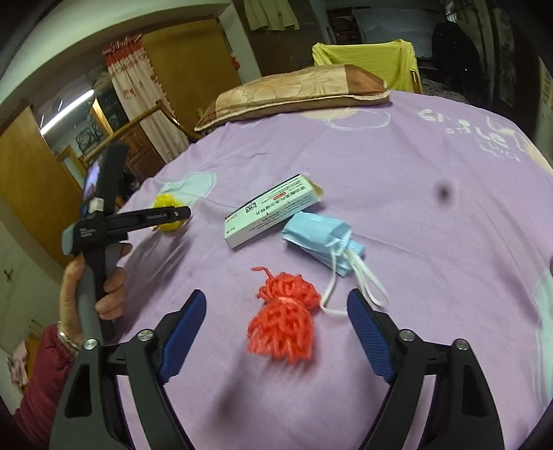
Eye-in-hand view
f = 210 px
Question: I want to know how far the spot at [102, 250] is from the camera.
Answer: Approximately 6.6 inches.

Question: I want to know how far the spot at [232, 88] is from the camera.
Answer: Approximately 79.6 inches.

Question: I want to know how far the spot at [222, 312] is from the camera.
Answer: Approximately 7.0 inches.

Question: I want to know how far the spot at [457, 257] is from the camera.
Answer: Approximately 5.6 inches.

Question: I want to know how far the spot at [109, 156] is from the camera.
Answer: Approximately 6.3 inches.

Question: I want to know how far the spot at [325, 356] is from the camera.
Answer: Approximately 5.2 inches.

